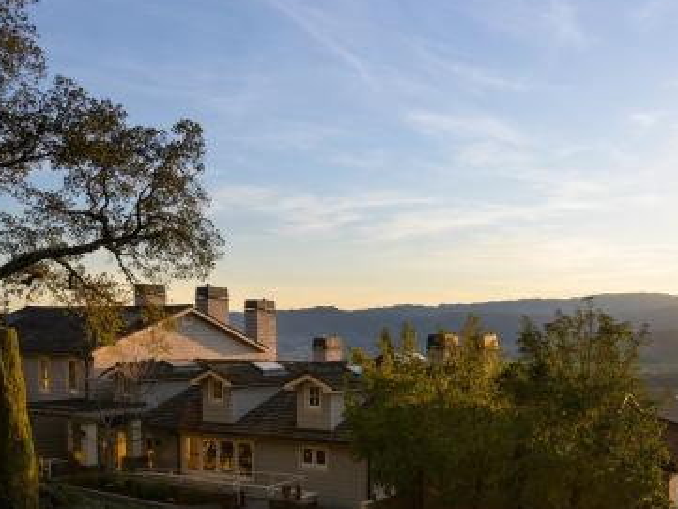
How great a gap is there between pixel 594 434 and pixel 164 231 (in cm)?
1420

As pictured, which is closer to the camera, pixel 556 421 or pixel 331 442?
pixel 556 421

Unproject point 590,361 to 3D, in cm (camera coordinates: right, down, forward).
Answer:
(818, 348, 2702)

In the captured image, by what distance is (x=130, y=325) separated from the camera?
147 feet

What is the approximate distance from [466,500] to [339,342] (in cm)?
2230

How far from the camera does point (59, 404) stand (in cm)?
4390

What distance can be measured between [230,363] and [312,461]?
10184 millimetres

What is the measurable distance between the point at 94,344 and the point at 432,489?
2156cm

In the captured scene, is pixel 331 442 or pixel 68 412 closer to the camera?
pixel 331 442

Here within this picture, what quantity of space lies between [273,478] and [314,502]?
5.32 m

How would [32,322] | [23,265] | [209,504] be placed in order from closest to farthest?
[23,265]
[209,504]
[32,322]

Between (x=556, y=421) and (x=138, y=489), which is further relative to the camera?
(x=138, y=489)

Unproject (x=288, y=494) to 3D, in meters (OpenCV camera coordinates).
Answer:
(-1.88, 9.09, 32.64)

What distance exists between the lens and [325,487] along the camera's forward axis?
115 feet

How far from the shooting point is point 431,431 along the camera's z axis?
1106 inches

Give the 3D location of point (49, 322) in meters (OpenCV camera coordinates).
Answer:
(-16.19, 3.74, 48.52)

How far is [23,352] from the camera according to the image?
4578 cm

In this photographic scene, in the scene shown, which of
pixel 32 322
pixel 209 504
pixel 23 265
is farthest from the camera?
pixel 32 322

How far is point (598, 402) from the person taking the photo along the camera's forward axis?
26083mm

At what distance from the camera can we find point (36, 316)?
1980 inches

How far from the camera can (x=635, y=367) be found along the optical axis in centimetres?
2710

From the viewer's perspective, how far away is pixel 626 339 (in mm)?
26777

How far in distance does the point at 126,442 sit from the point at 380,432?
16.8 meters
